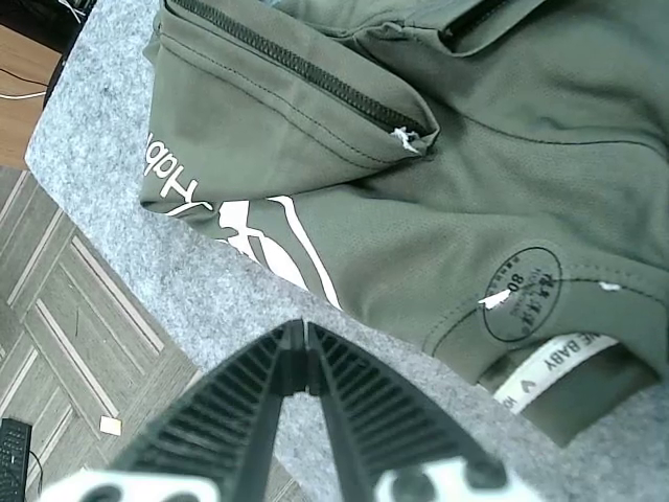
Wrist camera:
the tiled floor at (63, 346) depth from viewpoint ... 1.300m.
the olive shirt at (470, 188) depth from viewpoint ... 0.185m.
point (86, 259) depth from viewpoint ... 1.286m.
